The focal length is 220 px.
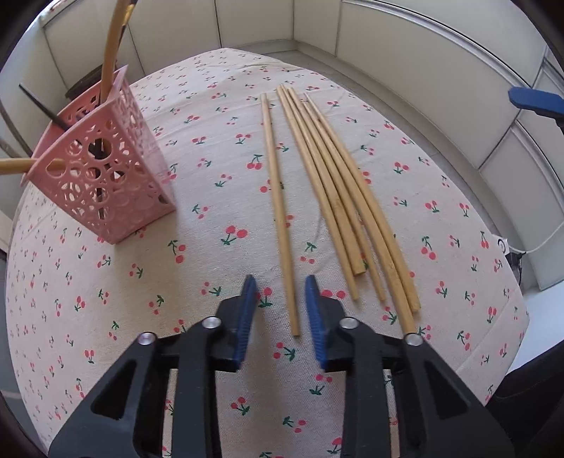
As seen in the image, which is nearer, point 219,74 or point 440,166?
point 219,74

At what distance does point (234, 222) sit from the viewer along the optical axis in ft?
0.474

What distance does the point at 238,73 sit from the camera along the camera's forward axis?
0.238m

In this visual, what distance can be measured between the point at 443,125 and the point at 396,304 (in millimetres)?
651

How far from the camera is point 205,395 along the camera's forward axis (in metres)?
0.045

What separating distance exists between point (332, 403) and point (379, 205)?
0.138 m

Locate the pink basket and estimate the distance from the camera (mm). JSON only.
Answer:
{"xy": [106, 169], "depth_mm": 88}

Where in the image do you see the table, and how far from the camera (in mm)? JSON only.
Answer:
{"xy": [212, 268], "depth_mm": 131}

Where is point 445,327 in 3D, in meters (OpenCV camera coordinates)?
(0.113, 0.067, 0.107)

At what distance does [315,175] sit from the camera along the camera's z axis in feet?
0.519

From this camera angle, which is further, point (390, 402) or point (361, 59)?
point (361, 59)

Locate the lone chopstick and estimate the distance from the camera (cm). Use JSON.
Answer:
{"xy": [279, 211], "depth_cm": 14.4}

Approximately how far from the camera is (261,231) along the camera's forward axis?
14.1cm

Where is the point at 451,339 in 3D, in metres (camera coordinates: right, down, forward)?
(0.118, 0.076, 0.102)

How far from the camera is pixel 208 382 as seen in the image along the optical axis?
5.1 cm

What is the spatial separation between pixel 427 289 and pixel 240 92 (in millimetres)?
276

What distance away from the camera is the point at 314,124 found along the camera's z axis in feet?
0.627

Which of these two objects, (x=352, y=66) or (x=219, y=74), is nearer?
(x=219, y=74)

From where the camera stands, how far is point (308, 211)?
148 mm

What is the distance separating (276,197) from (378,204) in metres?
0.076
